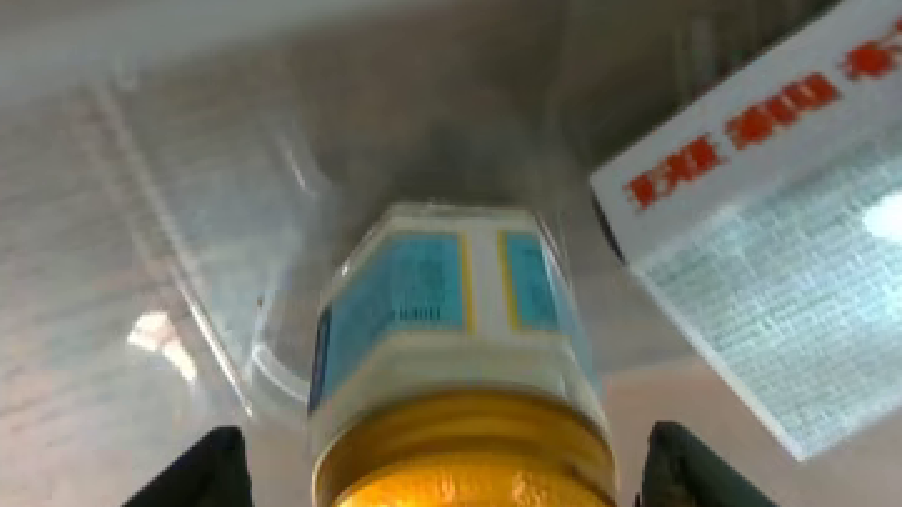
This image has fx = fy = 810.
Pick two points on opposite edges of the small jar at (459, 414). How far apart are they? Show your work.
Physical span ≈ 3.7 cm
Opposite edges: (310, 421), (602, 409)
Apparent span = √((602 − 310)² + (421 − 409)²) = 292 px
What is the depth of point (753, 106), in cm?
11.0
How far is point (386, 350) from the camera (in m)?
0.101
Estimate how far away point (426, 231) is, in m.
0.122
